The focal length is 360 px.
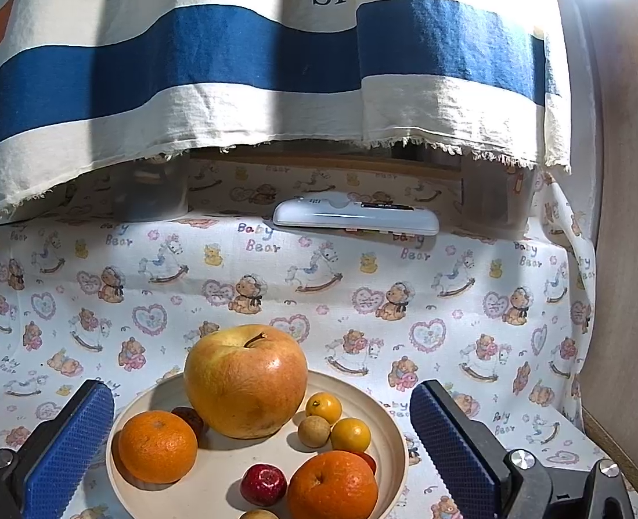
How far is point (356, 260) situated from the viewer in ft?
0.984

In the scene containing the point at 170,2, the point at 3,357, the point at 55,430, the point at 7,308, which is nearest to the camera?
the point at 55,430

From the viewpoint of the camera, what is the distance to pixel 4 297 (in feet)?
0.933

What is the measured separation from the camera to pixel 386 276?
0.306 m

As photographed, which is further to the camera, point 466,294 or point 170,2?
point 466,294

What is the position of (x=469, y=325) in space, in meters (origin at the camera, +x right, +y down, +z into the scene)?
(0.146, 0.060, 0.316)

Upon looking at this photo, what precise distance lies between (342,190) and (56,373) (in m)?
0.367

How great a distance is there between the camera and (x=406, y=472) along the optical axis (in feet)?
0.591

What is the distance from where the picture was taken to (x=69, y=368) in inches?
10.96

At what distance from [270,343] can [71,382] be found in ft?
0.691

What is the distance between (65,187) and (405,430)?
0.472m

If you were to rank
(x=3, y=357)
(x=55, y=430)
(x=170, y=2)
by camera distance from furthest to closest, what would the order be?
(x=3, y=357) → (x=170, y=2) → (x=55, y=430)

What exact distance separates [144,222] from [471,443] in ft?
1.000

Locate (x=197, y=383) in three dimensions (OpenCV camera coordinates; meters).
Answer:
(-0.076, 0.079, 0.208)

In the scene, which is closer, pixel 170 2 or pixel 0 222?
pixel 170 2

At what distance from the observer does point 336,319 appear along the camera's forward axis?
1.032 feet

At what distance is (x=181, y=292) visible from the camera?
0.298m

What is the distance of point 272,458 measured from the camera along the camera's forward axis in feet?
0.694

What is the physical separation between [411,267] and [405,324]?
54mm

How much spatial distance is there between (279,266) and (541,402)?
326 mm

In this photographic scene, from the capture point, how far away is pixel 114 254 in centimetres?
28.2

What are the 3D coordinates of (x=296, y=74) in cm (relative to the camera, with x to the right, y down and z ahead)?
(-1.5, -16.8, 29.5)

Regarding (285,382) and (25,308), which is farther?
(25,308)
